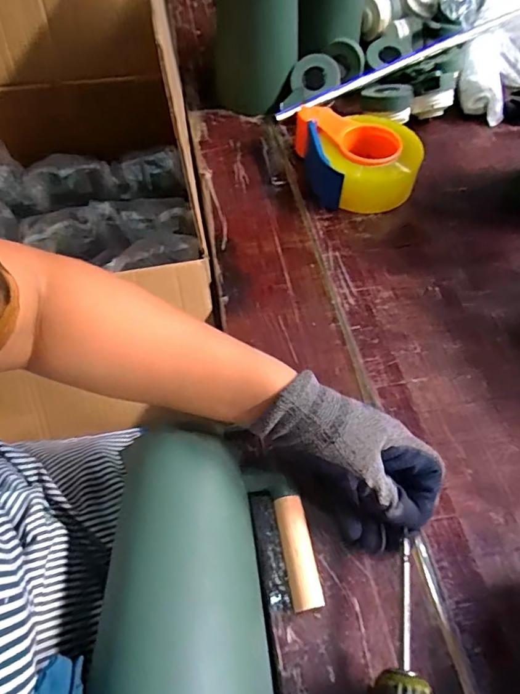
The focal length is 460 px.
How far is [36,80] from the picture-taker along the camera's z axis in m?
0.72

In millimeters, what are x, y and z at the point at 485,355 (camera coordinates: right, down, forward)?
(232, 9, 476)

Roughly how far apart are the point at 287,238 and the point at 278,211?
0.05 meters

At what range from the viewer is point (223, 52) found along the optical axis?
0.68 m

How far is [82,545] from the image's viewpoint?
16.53 inches

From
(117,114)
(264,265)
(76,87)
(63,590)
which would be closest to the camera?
(63,590)

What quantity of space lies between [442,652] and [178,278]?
0.41 meters

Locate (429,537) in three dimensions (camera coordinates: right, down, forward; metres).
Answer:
(0.138, 0.155, 0.378)

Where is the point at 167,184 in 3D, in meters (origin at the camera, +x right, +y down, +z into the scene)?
(-0.149, -0.261, 0.746)

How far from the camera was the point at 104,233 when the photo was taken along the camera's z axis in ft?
2.18

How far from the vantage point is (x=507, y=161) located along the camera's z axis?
2.219ft

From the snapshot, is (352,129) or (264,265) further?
(352,129)

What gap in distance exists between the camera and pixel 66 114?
800 mm

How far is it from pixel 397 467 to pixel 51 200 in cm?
67.6

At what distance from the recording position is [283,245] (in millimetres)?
563

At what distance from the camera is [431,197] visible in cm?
62.7

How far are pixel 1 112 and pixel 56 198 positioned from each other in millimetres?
189

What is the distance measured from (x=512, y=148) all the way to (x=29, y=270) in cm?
69.8

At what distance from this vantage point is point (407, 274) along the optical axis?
1.764 ft

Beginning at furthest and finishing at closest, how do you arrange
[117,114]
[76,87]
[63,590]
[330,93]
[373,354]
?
[117,114], [76,87], [330,93], [373,354], [63,590]

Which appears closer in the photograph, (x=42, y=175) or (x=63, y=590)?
(x=63, y=590)

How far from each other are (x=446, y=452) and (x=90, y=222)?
1.779 feet

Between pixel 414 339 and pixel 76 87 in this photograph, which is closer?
pixel 414 339
